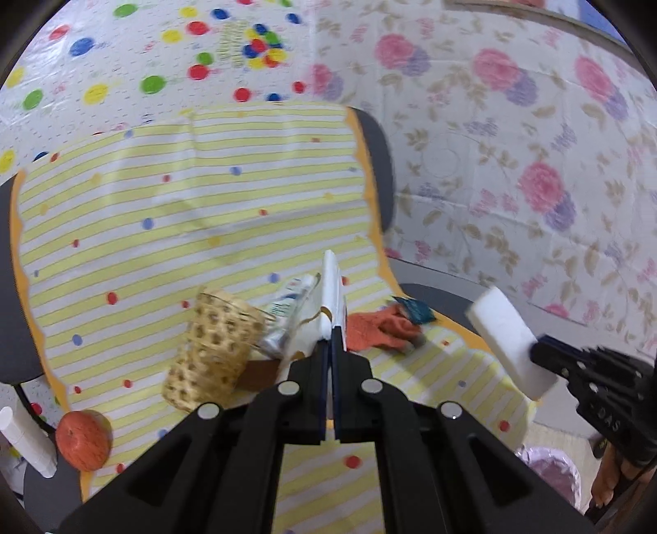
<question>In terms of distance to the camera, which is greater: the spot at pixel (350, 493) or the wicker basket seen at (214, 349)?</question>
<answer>Looks like the wicker basket seen at (214, 349).</answer>
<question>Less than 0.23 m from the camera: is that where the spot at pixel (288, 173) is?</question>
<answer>Nope</answer>
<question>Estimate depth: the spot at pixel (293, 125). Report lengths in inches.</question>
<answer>Maybe 13.5 in.</answer>
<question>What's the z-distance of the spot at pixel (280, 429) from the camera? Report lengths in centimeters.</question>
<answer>I'd estimate 6.2 cm.</answer>
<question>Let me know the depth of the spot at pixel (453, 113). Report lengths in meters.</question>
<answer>Roughly 0.424 m from the viewpoint.</answer>
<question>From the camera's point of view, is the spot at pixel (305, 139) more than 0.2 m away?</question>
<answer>Yep</answer>
